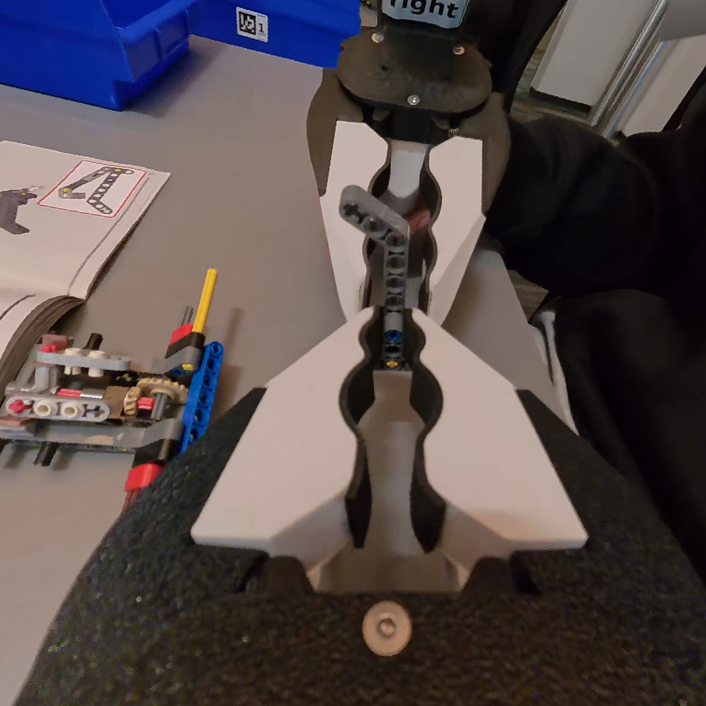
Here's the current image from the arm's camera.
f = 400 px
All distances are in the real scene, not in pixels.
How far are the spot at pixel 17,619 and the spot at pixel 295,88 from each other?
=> 500 millimeters
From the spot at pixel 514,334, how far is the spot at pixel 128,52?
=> 349 millimeters
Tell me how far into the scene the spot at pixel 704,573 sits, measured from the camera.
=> 190 millimeters
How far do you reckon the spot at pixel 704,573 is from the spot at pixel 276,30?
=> 738 millimeters
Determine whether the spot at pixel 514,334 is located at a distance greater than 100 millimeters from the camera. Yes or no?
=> yes
